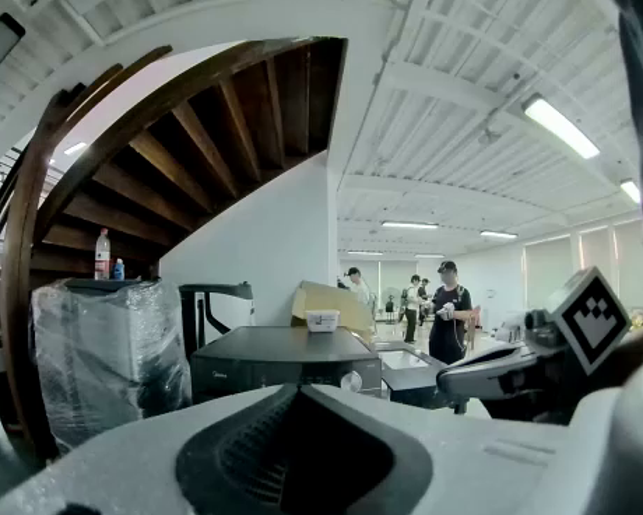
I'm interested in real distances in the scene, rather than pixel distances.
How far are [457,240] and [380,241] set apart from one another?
2.13 metres

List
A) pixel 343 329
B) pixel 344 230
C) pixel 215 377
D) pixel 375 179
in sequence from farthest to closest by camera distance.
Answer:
pixel 344 230 → pixel 375 179 → pixel 343 329 → pixel 215 377

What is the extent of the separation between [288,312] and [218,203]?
1.30 meters

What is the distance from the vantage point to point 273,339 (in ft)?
2.62

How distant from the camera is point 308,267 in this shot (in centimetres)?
206.8

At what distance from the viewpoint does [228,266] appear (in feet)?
6.28

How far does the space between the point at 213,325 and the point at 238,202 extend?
126.3 centimetres

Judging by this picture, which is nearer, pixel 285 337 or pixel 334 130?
pixel 285 337

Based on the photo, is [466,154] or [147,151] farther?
[466,154]

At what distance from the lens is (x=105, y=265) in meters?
0.65

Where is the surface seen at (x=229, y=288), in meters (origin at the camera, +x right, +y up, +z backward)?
(-0.683, -0.228, -1.473)

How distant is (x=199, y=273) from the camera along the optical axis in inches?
73.34

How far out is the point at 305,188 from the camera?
219.1 centimetres

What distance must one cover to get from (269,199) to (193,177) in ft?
2.54

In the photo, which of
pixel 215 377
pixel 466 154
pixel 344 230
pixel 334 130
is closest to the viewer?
pixel 215 377

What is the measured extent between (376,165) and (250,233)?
196.9 cm

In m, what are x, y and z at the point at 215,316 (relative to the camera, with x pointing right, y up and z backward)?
(-0.759, -0.421, -1.364)

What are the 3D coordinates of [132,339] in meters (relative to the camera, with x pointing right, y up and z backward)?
(-0.717, -0.298, -0.581)

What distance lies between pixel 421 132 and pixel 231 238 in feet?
7.56

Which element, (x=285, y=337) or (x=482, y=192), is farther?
(x=482, y=192)

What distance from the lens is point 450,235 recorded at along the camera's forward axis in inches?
198.83

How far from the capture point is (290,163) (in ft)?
7.00

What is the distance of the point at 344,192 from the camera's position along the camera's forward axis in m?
3.47
